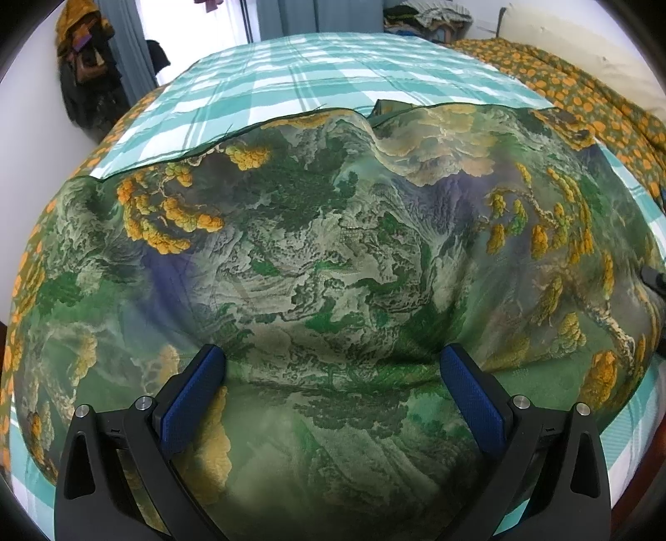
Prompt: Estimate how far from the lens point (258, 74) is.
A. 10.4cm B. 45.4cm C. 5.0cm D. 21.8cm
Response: B. 45.4cm

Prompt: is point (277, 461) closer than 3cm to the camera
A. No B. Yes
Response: A. No

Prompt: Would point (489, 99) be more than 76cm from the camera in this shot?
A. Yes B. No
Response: B. No

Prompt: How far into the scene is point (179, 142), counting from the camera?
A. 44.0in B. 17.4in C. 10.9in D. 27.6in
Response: C. 10.9in

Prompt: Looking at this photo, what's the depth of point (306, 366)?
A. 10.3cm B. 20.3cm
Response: A. 10.3cm

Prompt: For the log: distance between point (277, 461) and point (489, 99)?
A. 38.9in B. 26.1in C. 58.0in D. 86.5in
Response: B. 26.1in

